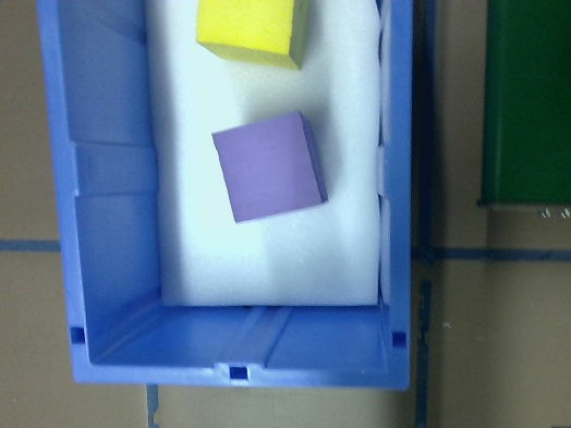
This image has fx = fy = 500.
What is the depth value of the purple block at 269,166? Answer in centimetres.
around 32.6 centimetres

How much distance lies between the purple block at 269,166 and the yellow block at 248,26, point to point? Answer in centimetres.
around 8.6 centimetres

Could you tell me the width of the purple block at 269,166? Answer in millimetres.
around 60 millimetres

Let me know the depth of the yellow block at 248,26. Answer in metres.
around 0.312 metres

